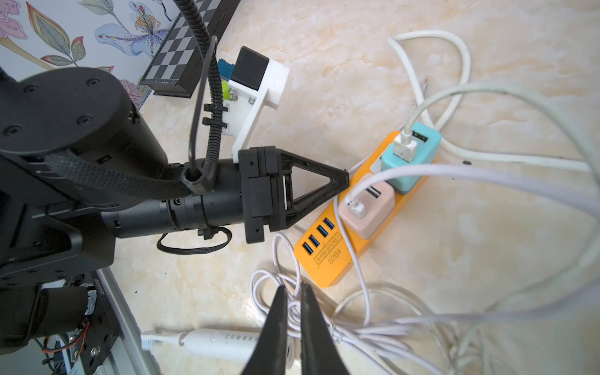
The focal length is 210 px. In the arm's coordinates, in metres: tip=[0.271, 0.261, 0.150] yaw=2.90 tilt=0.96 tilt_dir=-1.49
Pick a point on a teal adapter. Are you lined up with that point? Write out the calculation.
Teal adapter: at (428, 137)
Where the gripper would land if lowered straight down: (350, 291)
Error right in the image ≈ 0.080 m
Error up in the image ≈ 0.098 m
Image right, in the arm's axes = (cos(yaw), sin(yaw)) = (cos(2.90), sin(2.90)) = (-0.971, 0.239)
Image up, in the arm's axes = (-sin(yaw), cos(yaw)) = (-0.239, -0.971)
Move = error right × image right + error up × image up = 0.080 × (-0.971, 0.239) + 0.098 × (-0.239, -0.971) = (-0.101, -0.076) m
Target = tip + move = (0.271, 0.261) + (-0.101, -0.076) = (0.170, 0.185) m
Distance to move = √((-0.101)² + (-0.076)²) = 0.126 m
Lined up (within 0.02 m)? 0.126 ≥ 0.02, so no
